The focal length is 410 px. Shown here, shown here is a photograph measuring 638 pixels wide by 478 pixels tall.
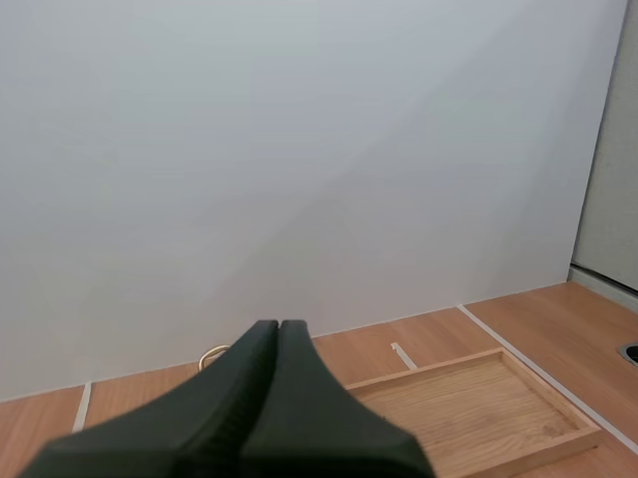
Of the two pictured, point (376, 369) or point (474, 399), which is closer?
point (474, 399)

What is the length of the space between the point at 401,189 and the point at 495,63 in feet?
0.75

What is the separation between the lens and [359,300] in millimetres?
671

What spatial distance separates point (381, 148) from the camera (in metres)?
0.58

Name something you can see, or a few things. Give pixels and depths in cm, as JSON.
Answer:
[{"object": "tray", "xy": [524, 458], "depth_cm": 42.3}]

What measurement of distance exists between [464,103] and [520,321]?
0.38m

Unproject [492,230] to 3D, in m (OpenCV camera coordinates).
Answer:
(0.302, -0.015, 0.700)

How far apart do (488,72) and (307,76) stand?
0.905ft

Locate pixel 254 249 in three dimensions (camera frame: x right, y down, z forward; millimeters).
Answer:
(-92, 15, 579)

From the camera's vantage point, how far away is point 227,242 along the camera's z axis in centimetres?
56.2

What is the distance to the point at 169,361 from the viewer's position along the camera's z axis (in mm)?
607

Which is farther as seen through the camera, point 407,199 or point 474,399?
point 407,199

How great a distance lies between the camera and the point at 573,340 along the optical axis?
24.90 inches

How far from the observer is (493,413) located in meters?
0.50

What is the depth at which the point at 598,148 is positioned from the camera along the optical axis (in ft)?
2.30

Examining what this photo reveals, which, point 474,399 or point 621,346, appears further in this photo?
point 621,346

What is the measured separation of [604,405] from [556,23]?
538 millimetres

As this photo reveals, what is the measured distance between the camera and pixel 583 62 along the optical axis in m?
0.62
